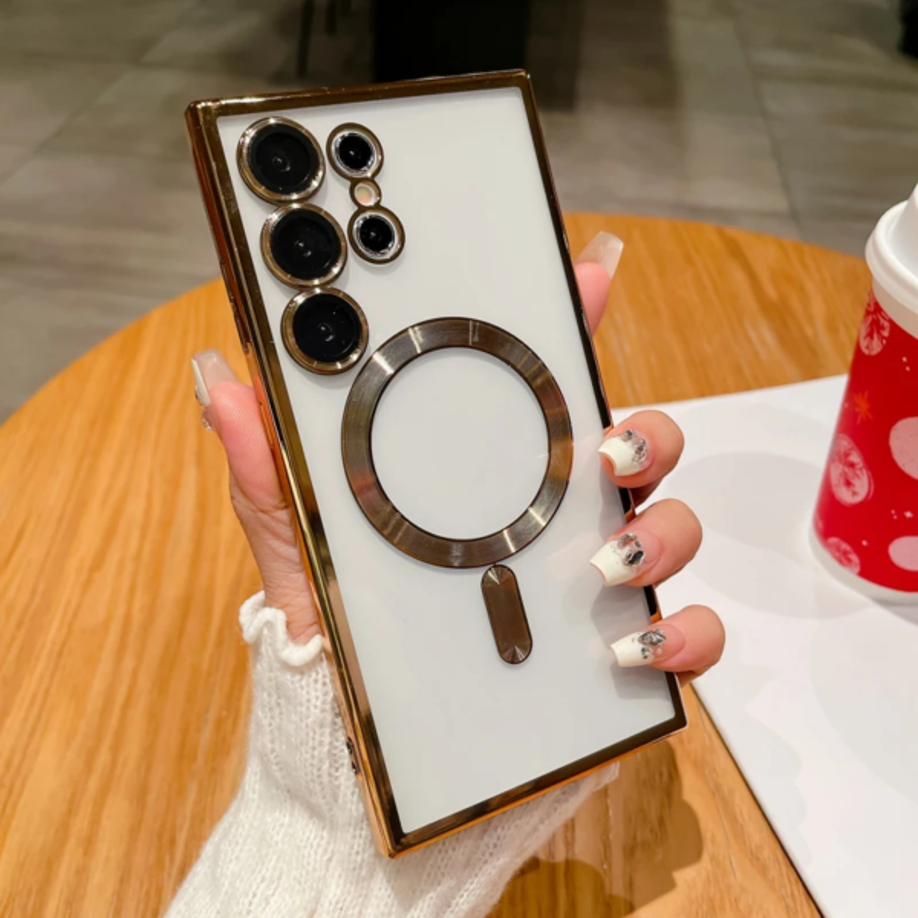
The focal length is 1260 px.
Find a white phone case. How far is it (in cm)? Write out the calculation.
Pixel: (445, 459)
Edge pixels: (384, 86), (507, 802)
Size in the image = √((507 − 384)² + (802 − 86)²) = 726 px
Real size ≈ 16.6 cm
Distance from the camera = focal length × real size ÷ size in the image = 1260 × 16.6 ÷ 726 = 28.8 cm
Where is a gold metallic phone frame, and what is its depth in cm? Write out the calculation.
Pixel: (296, 456)
Edge pixels: (296, 95), (455, 830)
Size in the image = √((455 − 296)² + (830 − 95)²) = 752 px
Real size ≈ 16.3 cm
Distance from the camera = focal length × real size ÷ size in the image = 1260 × 16.3 ÷ 752 = 27.3 cm
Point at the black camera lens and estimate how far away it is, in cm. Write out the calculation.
Pixel: (280, 159)
Edge pixels: (244, 135), (319, 184)
Size in the image = √((319 − 244)² + (184 − 135)²) = 90 px
Real size ≈ 2.0 cm
Distance from the camera = focal length × real size ÷ size in the image = 1260 × 2.0 ÷ 90 = 28.0 cm
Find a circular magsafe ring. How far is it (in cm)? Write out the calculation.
Pixel: (363, 441)
Edge pixels: (430, 322), (473, 566)
Size in the image = √((473 − 430)² + (566 − 322)²) = 248 px
Real size ≈ 5.7 cm
Distance from the camera = focal length × real size ÷ size in the image = 1260 × 5.7 ÷ 248 = 29.0 cm
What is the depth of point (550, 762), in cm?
28.2
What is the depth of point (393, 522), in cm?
28.1
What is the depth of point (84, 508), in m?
0.37
